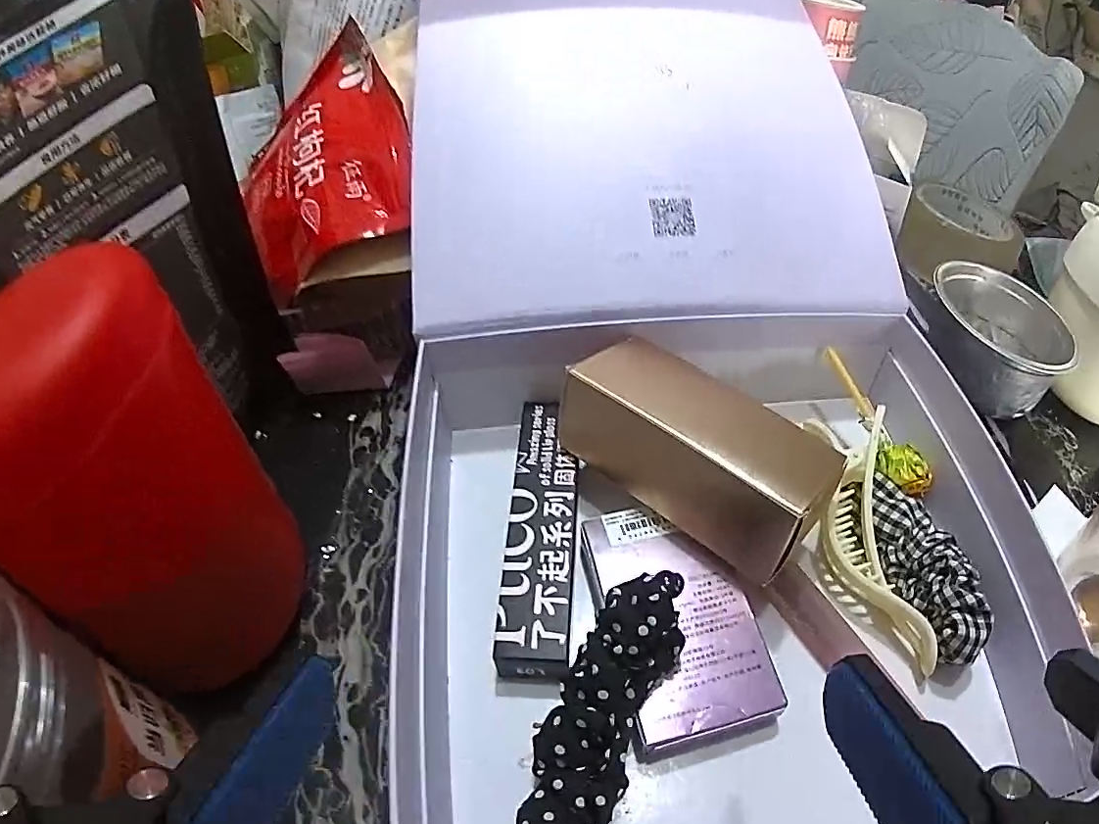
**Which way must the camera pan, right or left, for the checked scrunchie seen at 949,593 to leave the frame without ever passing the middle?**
left

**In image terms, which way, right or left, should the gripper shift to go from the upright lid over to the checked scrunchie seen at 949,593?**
right

